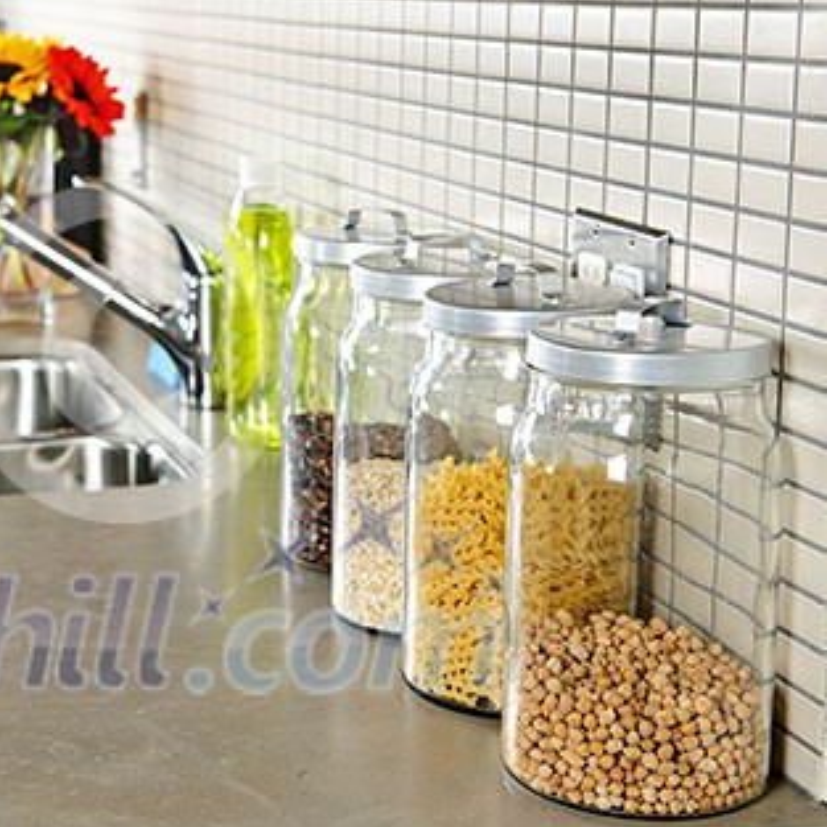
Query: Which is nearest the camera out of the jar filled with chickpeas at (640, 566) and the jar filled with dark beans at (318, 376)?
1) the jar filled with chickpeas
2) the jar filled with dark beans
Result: 1
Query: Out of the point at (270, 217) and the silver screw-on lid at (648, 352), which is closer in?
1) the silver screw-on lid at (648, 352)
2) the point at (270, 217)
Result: 1
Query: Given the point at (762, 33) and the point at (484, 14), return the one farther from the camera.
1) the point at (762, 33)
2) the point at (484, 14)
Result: 2
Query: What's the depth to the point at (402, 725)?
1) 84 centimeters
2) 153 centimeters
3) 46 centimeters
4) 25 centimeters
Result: 2
